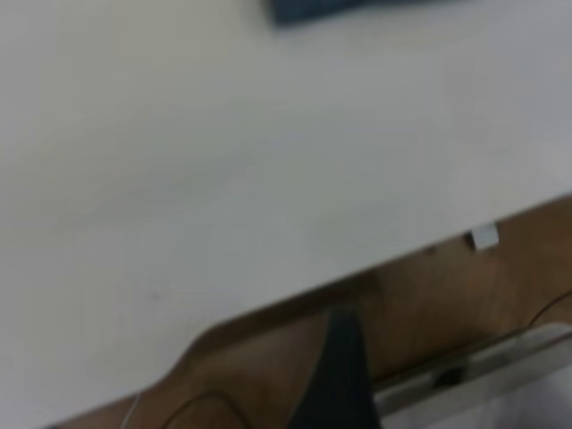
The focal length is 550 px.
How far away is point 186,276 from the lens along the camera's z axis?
1.307 feet

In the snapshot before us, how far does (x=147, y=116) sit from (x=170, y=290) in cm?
14.3

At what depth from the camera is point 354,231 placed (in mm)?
421

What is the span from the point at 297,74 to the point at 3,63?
0.233 m

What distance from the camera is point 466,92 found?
46.9cm

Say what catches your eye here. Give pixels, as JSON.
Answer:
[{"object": "pants", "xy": [326, 8]}]

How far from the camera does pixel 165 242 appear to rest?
405 mm

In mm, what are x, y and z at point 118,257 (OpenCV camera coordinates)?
(-126, 27, 398)

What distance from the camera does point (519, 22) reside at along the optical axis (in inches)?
19.59

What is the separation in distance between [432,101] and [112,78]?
0.867ft

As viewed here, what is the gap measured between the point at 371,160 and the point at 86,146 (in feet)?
0.731

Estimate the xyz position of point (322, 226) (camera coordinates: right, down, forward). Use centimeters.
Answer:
(2.3, 0.4, 42.0)

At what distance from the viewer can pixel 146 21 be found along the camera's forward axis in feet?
1.517

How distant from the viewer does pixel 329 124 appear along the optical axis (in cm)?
45.0

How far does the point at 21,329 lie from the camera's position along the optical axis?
377 millimetres
